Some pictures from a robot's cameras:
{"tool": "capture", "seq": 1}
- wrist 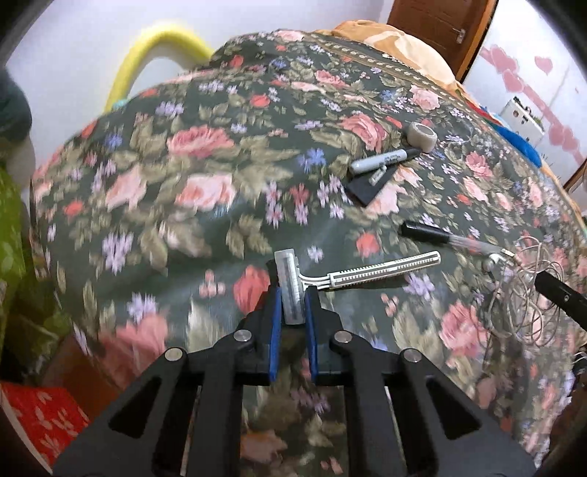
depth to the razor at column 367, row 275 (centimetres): 13
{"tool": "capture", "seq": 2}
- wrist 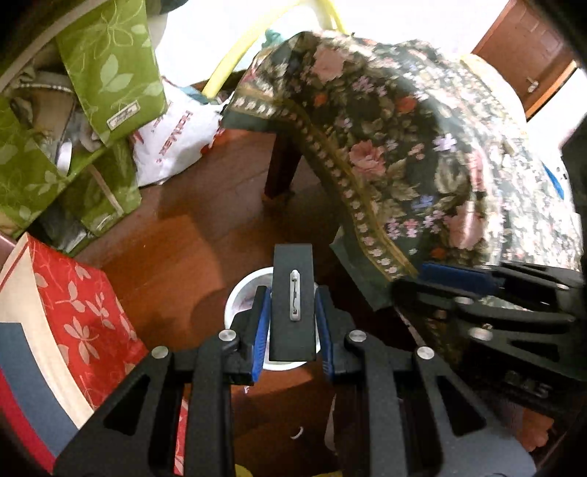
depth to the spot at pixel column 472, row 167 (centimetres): 18
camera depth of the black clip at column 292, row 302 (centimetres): 12
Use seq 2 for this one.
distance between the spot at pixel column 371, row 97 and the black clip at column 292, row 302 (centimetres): 24
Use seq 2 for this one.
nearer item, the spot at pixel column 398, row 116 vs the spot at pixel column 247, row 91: spot at pixel column 398, row 116
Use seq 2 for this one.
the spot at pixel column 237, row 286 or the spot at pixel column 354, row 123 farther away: spot at pixel column 237, row 286
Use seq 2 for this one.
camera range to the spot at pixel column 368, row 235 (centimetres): 27
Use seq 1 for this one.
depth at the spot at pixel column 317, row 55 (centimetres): 30
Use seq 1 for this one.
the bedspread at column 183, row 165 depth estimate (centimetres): 13
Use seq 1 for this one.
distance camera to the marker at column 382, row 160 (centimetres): 19
